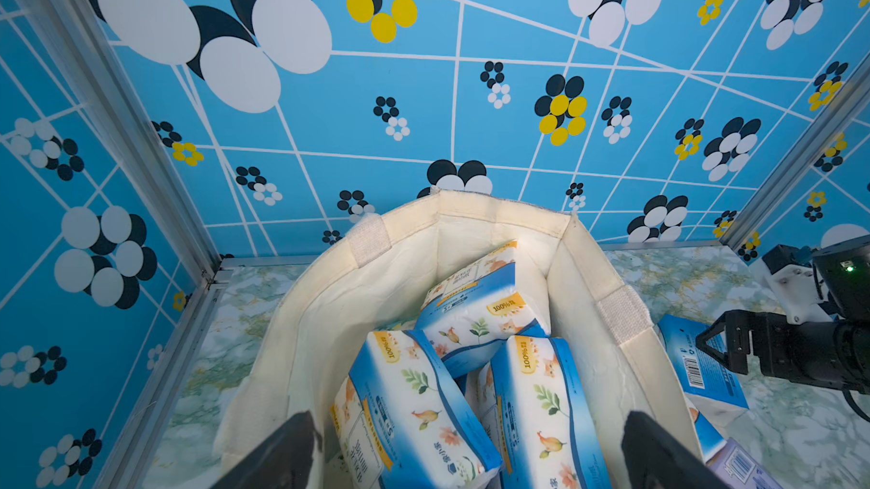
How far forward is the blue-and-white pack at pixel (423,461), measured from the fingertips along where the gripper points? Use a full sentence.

Moving straight along its axis, the tool tip reaches the level of the blue-and-white pack at pixel (423,461) after 6.9 centimetres.

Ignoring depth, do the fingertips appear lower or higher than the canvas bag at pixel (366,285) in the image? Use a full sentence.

In the image, the fingertips appear lower than the canvas bag at pixel (366,285).

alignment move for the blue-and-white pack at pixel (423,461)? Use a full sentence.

The in-plane displacement between the gripper axis and the blue-and-white pack at pixel (423,461) amounts to 2.6 centimetres left and 12.8 centimetres down.

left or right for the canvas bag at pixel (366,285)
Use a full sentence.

In the photo, the canvas bag at pixel (366,285) is found to the left of the gripper.

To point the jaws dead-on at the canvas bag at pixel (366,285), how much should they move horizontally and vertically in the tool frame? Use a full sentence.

Aligning the claw with the canvas bag at pixel (366,285) in gripper coordinates takes 9.3 centimetres left and 8.3 centimetres down.

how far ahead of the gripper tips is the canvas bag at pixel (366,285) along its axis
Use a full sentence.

Along the tool axis, the canvas bag at pixel (366,285) sits beyond the tool tip by 20.1 centimetres.

